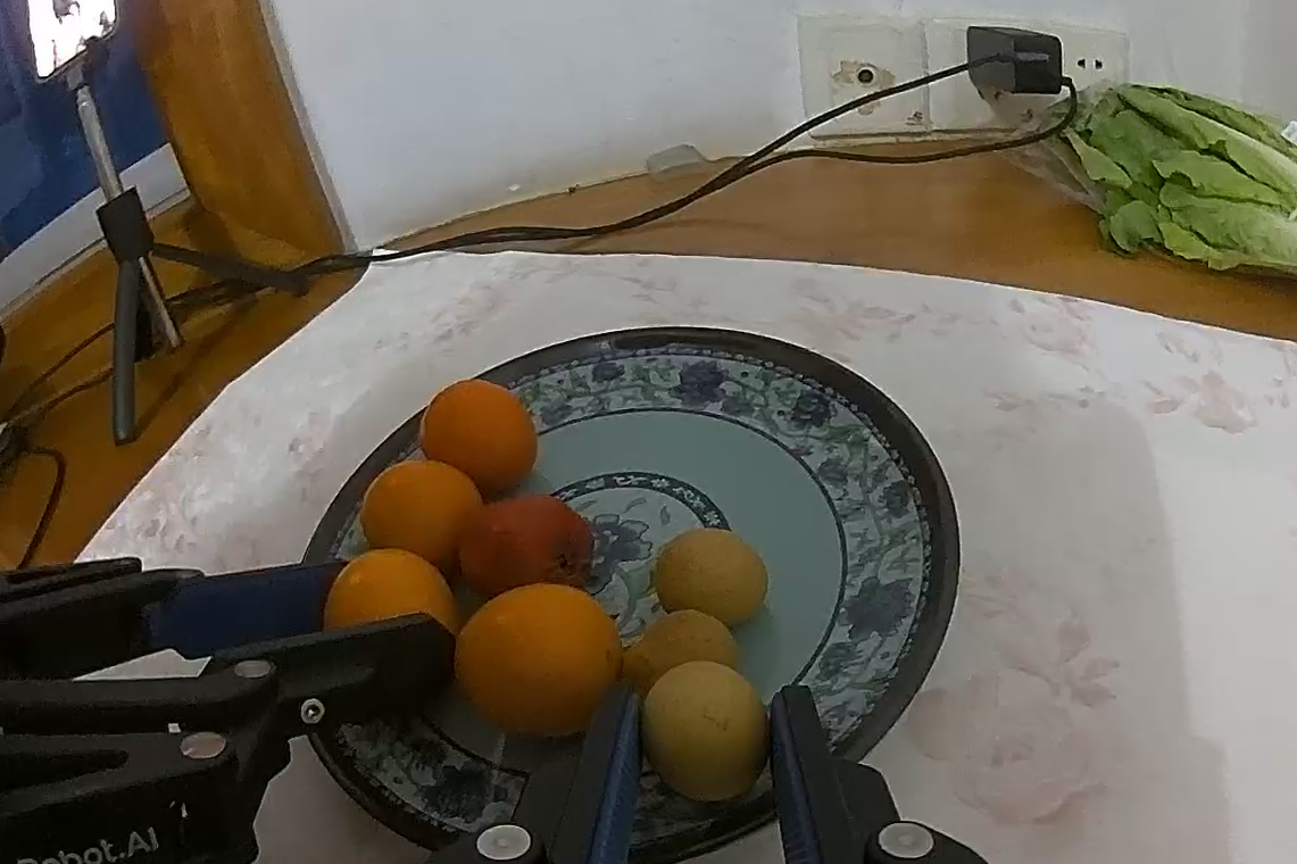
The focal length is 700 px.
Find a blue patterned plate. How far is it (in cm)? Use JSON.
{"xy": [666, 435], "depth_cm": 21.5}
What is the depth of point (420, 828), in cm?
12.4
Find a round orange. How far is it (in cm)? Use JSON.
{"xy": [477, 430], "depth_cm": 18.4}
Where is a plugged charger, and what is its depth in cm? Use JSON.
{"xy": [1027, 60], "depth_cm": 32.4}
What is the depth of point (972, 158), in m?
0.387
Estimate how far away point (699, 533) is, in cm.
16.0
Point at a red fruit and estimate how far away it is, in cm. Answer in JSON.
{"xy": [528, 538], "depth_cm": 15.8}
